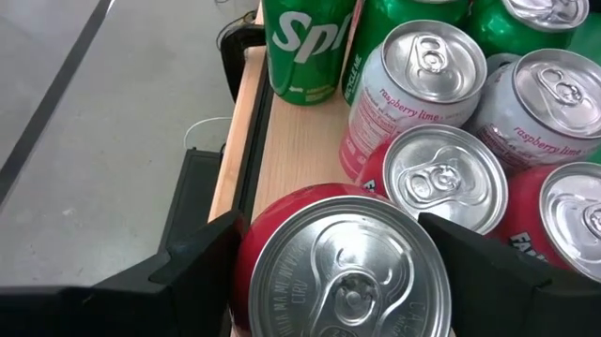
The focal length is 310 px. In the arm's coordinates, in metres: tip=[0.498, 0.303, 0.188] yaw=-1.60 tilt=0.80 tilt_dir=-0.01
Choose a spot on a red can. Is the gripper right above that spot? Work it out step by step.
Red can: at (339, 271)
Going straight down, the gripper lands at: (331, 223)
Error right in the image ≈ 0.000 m
Error up in the image ≈ -0.021 m
Image right, in the arm's axes = (cos(yaw), sin(yaw)) = (cos(-1.60), sin(-1.60)) = (-0.029, -1.000)
Image up, in the arm's axes = (-sin(yaw), cos(yaw)) = (1.000, -0.029)
Move = error right × image right + error up × image up = 0.000 × (-0.029, -1.000) + (-0.021) × (1.000, -0.029) = (-0.021, 0.001) m
Target = tip + move = (0.498, 0.303) + (-0.021, 0.001) = (0.477, 0.304) m
Distance to move = √((-0.021)² + 0.001²) = 0.021 m
Lined up (within 0.02 m)? 0.021 ≥ 0.02, so no
